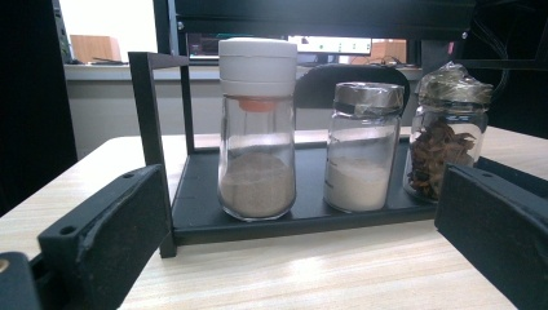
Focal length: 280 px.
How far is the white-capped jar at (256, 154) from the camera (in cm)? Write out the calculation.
True size ≈ 15.5 cm
Edge pixels: (256, 220), (257, 39)
Size in the image = √((257 - 256)² + (220 - 39)²) = 181 px
Depth = focal length · true size / size in the image = 280 · 15.5 / 181 = 24.0 cm
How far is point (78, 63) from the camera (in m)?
1.66
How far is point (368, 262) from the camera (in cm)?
23.9
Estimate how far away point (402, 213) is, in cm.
28.9
